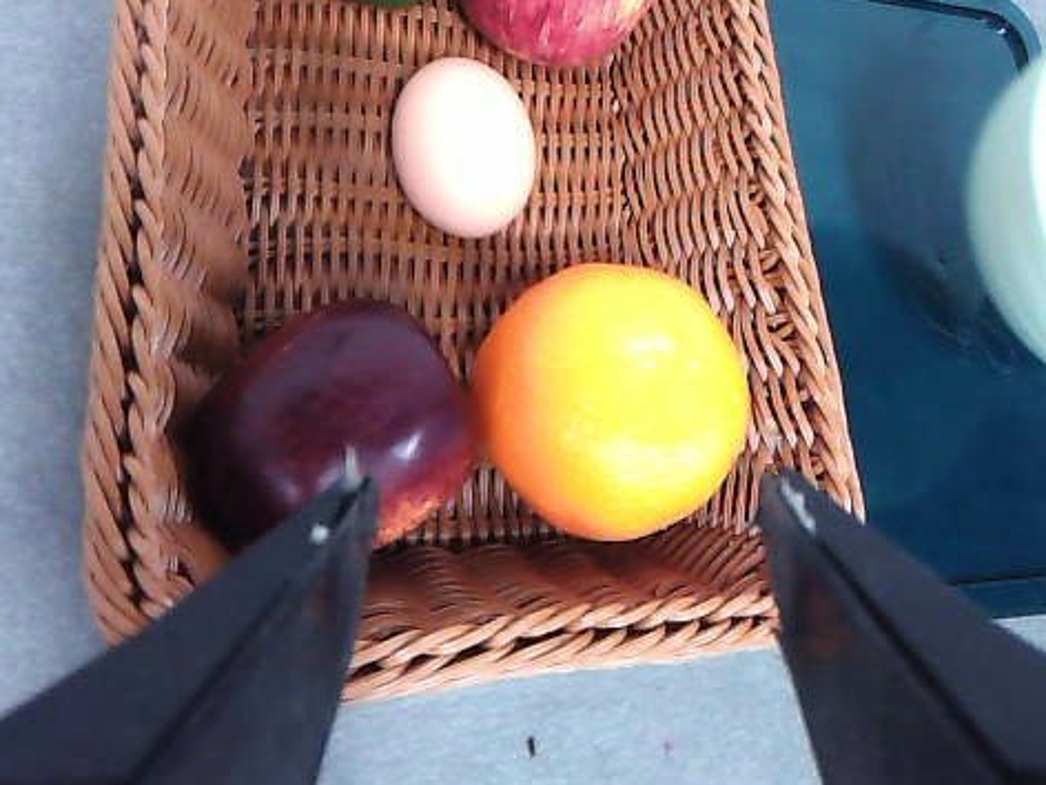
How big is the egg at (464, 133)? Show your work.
Actual span ≈ 5.5 cm
Edges: (464, 58), (464, 236)
Apparent span = 236 - 58 = 178 px
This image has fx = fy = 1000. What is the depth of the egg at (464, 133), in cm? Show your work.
Distance = focal length · actual span / apparent span = 1000 · 5.5 / 178 = 30.9 cm
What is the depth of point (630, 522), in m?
0.263
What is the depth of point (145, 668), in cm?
8.3
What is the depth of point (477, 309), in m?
0.320
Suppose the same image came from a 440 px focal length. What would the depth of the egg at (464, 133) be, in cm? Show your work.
Distance = focal length · actual span / apparent span = 440 · 5.5 / 178 = 13.6 cm
